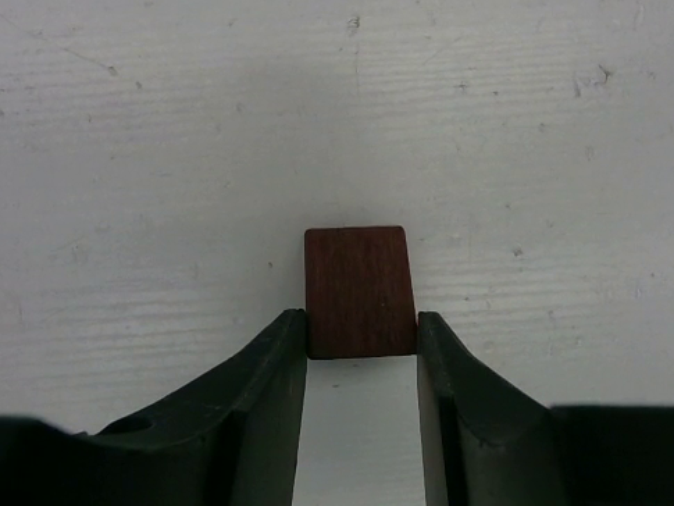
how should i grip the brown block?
squeeze it gently by its opposite sides
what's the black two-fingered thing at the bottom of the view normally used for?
it's a gripper, used for grabbing and holding objects.
How far is the spot at pixel (612, 280) to the single dark brown block at (360, 289)? Use cm. Reply in plain English.
The vector from the spot at pixel (612, 280) to the single dark brown block at (360, 289) has a length of 8.6 cm.
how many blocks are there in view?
there's just one block.
